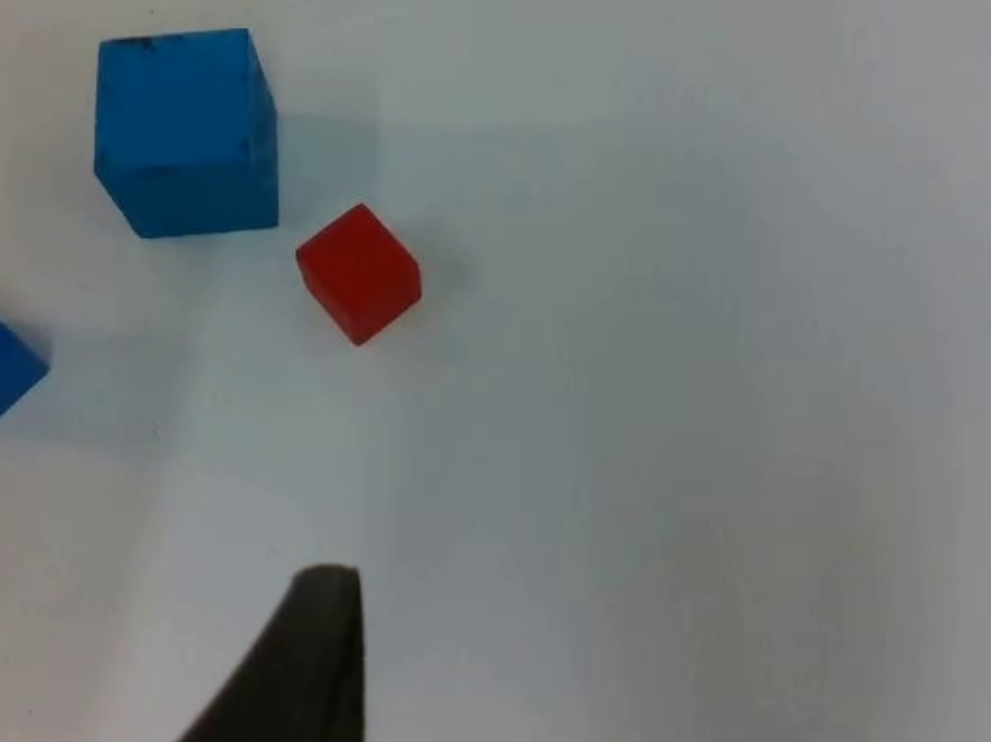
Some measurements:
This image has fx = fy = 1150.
Query: Which side of the big blue cube at <186, 131>, left or right in the image, would need padding to protect it from a sideways knock against the small red cube at <359, 273>?
Result: right
Query: If x were measured rightward from the left edge, which of the big blue cube at <186, 131> and the image centre would have the higher x, the object or the centre?
Result: the centre
